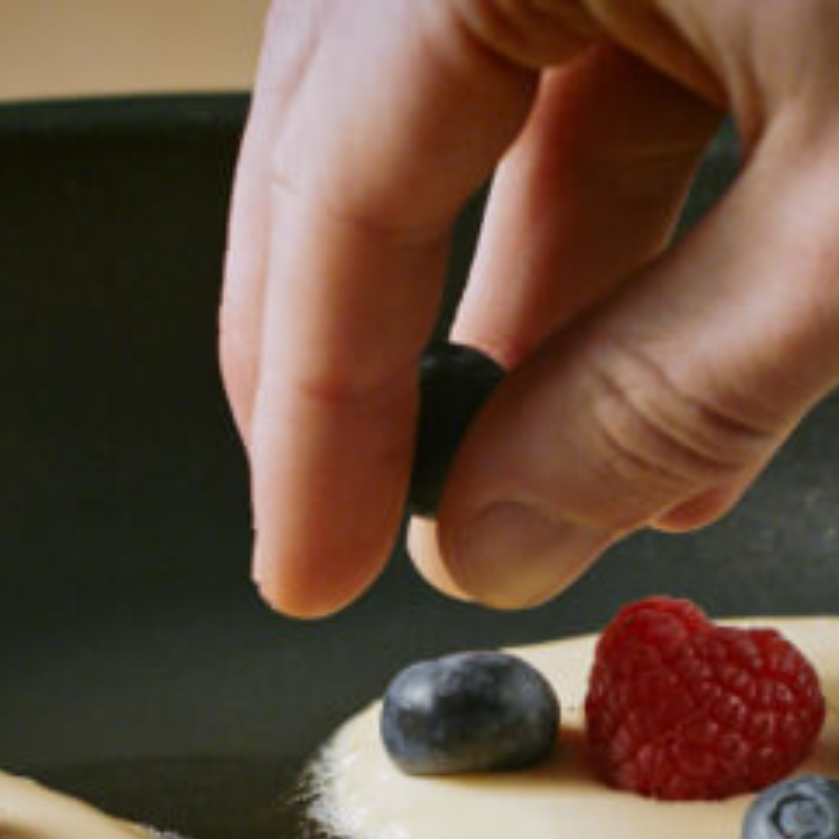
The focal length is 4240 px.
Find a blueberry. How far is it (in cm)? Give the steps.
Position in the image: (468, 715)
Edges: (384, 722), (558, 708)
Size in the image = √((558 - 384)² + (722 - 708)²) = 175 px
True size ≈ 1.6 cm
Depth = focal length × true size / size in the image = 4240 × 1.6 / 175 = 38.8 cm
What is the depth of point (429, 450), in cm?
36.4
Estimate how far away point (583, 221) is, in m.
0.38
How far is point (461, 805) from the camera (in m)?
0.39
